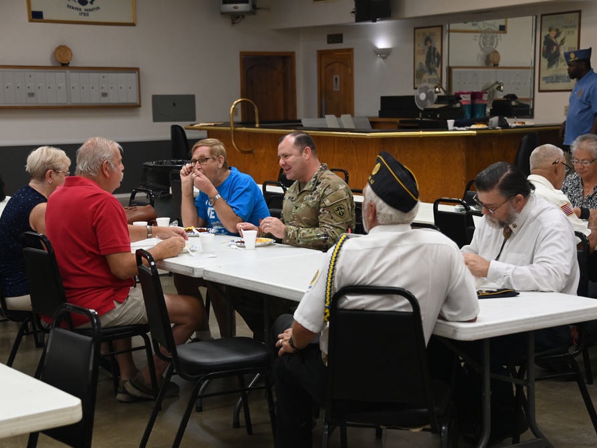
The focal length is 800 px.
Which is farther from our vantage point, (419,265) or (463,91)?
(463,91)

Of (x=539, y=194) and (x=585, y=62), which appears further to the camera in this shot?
(x=585, y=62)

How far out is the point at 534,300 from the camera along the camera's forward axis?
9.06 feet

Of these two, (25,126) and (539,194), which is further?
(25,126)

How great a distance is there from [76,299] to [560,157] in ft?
8.10

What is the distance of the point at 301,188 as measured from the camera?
4.08m

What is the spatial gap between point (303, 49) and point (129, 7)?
3.29m

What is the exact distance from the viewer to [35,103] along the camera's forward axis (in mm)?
11574

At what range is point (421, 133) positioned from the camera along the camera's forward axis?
25.7 ft

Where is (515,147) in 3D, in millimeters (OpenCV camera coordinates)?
(2336, -825, 8551)

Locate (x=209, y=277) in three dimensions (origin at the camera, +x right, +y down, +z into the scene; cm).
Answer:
(-37, 23, 336)

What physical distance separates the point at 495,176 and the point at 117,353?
1.84 m

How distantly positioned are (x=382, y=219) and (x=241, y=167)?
26.0 feet

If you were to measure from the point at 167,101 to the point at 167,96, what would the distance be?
85 mm

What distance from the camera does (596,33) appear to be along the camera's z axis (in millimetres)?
9496

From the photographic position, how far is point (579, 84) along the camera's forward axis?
8.04 m

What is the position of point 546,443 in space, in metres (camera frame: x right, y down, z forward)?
(0.89, 0.79, 2.84)

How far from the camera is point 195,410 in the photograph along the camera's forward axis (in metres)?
3.74

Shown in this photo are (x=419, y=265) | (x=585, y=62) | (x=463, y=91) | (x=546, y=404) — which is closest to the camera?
(x=419, y=265)

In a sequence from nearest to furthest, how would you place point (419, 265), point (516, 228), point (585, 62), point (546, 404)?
point (419, 265)
point (516, 228)
point (546, 404)
point (585, 62)

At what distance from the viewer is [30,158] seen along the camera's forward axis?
4.38 metres

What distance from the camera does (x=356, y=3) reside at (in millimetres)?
11752

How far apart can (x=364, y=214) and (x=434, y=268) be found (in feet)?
0.92
